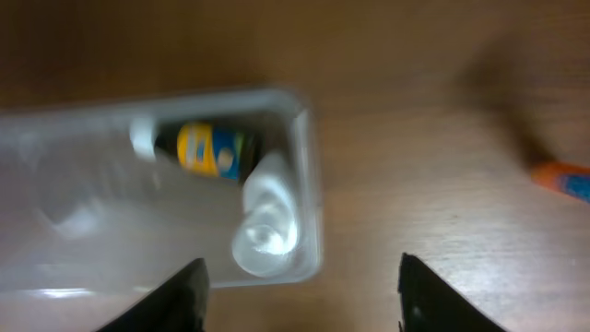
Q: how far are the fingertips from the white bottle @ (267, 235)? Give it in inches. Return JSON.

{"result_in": 2.8}

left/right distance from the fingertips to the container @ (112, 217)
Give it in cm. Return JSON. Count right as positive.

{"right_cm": -19.5}

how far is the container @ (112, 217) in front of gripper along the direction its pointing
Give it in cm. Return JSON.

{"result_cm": 19.4}

